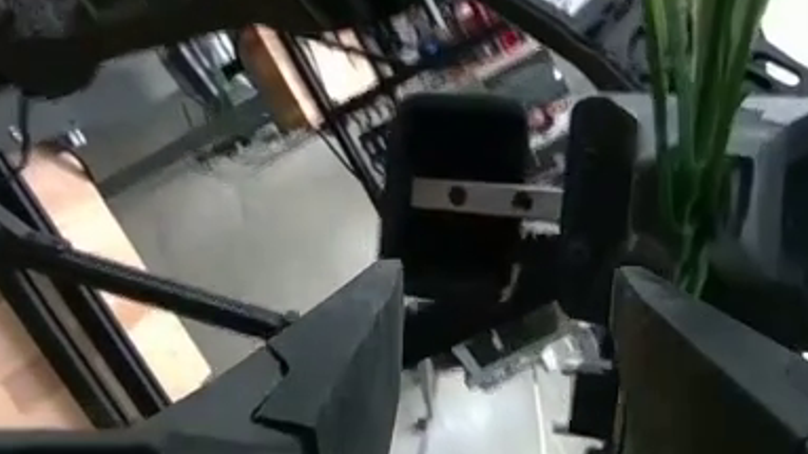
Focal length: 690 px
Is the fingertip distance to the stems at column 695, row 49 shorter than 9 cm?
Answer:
yep
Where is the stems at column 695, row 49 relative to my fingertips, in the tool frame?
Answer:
2.7 cm to the right, 3.8 cm up and 1.1 cm forward
